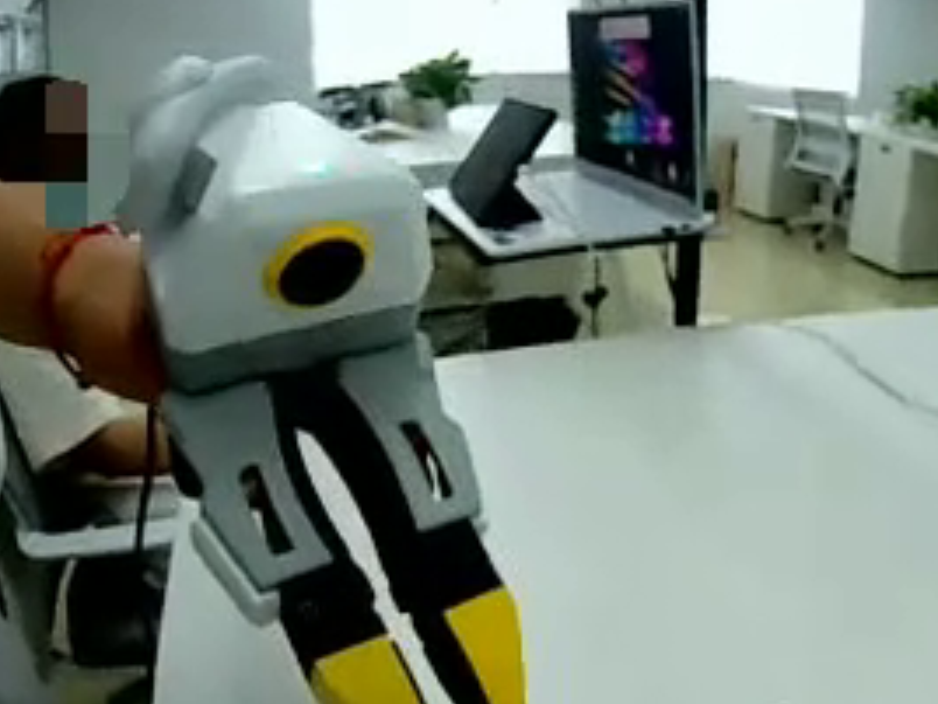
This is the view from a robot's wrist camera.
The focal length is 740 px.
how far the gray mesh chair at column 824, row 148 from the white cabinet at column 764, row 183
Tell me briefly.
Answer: Straight line: 47.9 centimetres.
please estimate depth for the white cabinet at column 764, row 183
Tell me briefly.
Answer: Close to 408.2 centimetres.
